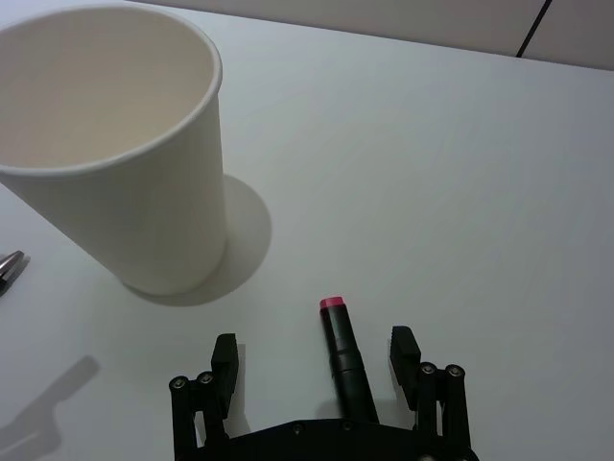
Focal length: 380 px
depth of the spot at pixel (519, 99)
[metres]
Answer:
0.303 m
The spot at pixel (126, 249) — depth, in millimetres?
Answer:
151 mm
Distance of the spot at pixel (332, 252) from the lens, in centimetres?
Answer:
23.0 cm
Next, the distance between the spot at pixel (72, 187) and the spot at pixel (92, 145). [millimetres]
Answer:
79 mm
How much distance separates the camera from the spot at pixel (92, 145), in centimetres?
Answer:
17.7 cm
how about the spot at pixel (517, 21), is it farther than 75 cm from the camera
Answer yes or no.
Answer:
No
